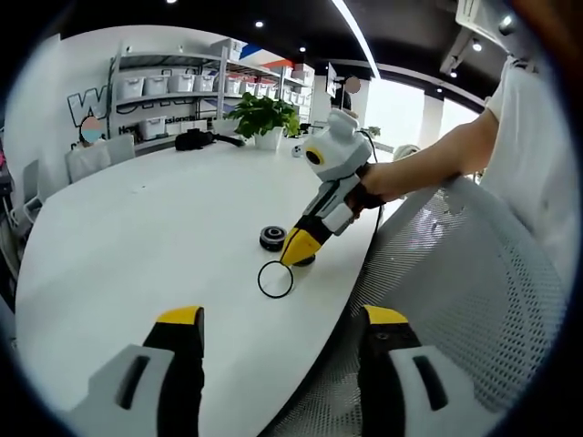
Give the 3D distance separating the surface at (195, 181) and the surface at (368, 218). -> About 472 mm
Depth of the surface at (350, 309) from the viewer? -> About 236 mm
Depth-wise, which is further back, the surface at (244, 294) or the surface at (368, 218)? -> The surface at (368, 218)
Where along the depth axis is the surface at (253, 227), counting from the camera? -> About 336 mm
